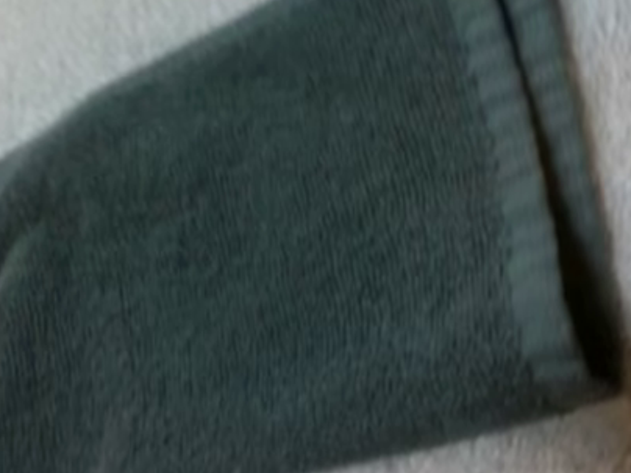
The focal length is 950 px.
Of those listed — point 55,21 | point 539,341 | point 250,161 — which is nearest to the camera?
point 539,341

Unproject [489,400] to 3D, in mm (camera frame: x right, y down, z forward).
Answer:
(41, 39, 224)

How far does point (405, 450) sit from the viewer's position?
24.0 centimetres

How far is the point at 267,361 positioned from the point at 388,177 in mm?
60

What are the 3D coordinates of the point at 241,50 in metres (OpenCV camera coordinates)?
(-0.022, -0.056, 0.289)

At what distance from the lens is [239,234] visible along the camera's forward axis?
27.4 cm

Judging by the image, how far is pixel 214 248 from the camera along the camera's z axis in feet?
0.913

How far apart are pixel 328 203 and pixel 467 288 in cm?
4.8

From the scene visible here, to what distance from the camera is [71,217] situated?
1.022 ft

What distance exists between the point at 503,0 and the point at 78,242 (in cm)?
15.2

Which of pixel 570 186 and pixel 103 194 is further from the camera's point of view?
pixel 103 194

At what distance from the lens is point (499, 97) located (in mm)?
241

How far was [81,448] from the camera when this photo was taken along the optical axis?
0.967 feet

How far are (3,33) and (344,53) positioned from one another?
0.523 ft

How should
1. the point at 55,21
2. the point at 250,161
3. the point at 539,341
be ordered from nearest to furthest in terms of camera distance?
the point at 539,341, the point at 250,161, the point at 55,21

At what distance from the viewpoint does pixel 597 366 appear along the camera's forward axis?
0.711ft

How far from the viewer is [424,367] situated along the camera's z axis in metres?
0.231

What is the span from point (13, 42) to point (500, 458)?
241 millimetres

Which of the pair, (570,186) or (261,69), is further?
(261,69)

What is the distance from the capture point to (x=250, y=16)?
292mm

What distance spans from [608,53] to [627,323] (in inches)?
2.55

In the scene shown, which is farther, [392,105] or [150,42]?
[150,42]

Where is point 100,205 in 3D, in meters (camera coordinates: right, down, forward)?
(-0.069, -0.010, 0.305)
